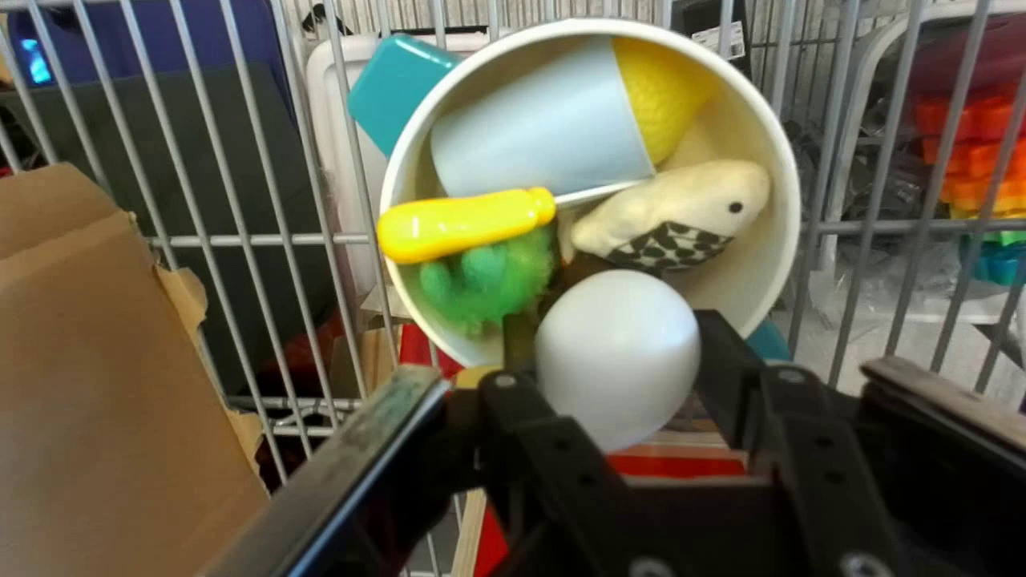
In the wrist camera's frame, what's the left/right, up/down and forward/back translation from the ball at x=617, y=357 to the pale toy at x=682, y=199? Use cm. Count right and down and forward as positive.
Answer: (2.5, -4.4, 3.1)
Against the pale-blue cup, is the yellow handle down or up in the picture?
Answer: down
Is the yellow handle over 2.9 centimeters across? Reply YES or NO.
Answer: NO
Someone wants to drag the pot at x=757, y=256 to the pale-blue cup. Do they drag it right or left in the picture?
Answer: left
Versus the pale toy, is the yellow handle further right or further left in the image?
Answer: left
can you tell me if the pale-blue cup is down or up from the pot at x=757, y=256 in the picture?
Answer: up
